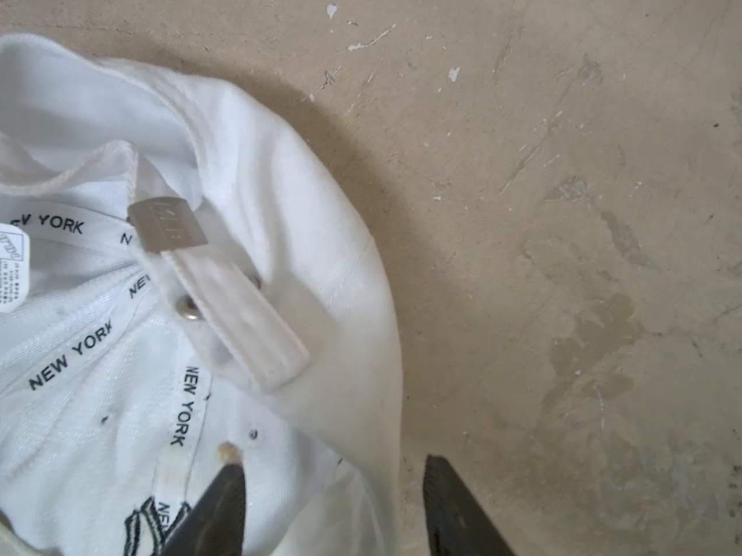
[INFO] tool-frame move to the white strap seen at (x=238, y=326): left: 2.7 cm, up: 2.5 cm, forward: 2.7 cm
[INFO] tool-frame move to the metal buckle seen at (x=169, y=224): left: 5.3 cm, up: 4.3 cm, forward: 5.3 cm
